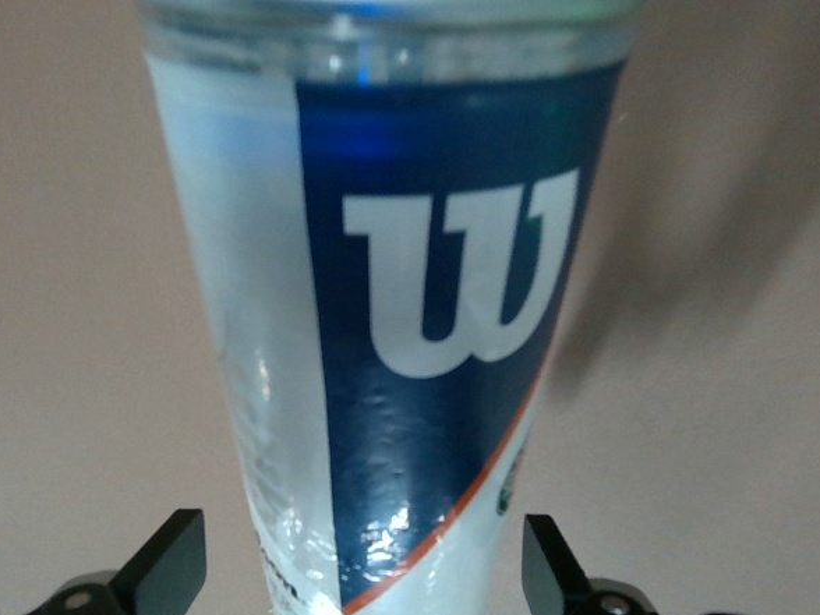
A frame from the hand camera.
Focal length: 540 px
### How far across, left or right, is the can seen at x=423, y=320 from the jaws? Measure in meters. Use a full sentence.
Compared with the fingertips, the can seen at x=423, y=320 sits off to the side by 0.014 meters to the right.

